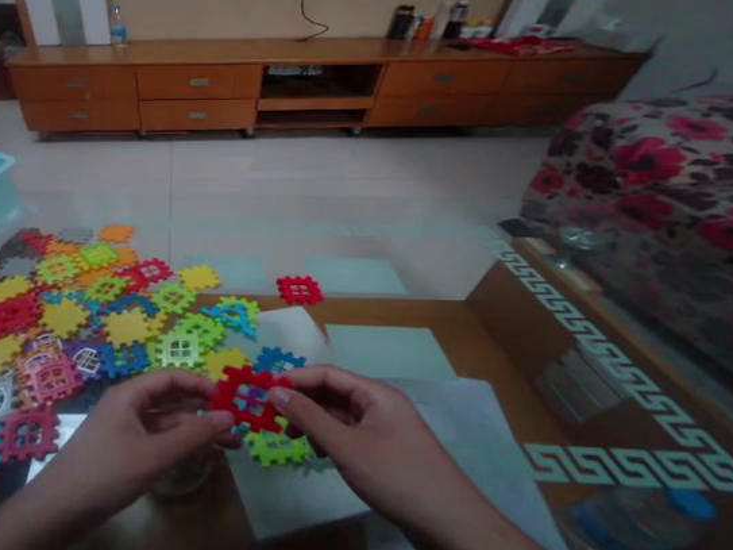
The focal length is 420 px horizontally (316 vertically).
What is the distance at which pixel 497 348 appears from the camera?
3.603ft

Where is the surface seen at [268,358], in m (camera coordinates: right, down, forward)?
(-0.104, 0.123, 0.507)

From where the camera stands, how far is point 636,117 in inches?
45.89

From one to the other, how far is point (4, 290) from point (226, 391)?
357 mm

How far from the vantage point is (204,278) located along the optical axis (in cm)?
56.2

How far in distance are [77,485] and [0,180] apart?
53.1 centimetres

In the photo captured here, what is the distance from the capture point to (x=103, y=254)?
21.07 inches

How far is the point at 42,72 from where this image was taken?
121.4 centimetres

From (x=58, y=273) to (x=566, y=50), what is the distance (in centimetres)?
237.0

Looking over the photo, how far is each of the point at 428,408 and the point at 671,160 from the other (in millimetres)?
835

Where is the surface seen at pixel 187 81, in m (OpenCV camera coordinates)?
(-0.612, -0.976, 1.392)

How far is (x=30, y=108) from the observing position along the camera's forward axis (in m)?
1.331

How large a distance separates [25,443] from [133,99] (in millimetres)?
1666

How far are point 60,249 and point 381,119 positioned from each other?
1.728m

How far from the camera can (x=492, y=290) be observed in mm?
1097

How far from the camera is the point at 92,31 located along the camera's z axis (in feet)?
4.360

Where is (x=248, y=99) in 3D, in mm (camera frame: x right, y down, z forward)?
(-401, -922, 1559)

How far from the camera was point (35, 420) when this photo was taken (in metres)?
0.371
